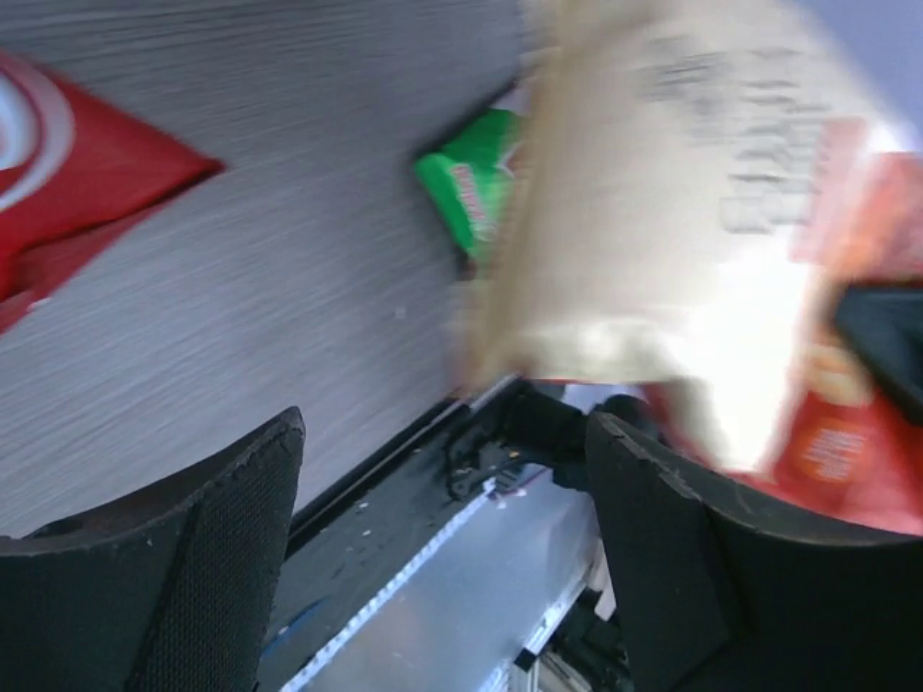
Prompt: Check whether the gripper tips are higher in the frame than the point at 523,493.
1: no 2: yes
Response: 2

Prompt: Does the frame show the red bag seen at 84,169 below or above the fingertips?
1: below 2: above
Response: 2

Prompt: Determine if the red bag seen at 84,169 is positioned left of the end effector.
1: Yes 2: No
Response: 1

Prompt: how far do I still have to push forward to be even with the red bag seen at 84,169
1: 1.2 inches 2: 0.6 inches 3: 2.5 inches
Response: 3

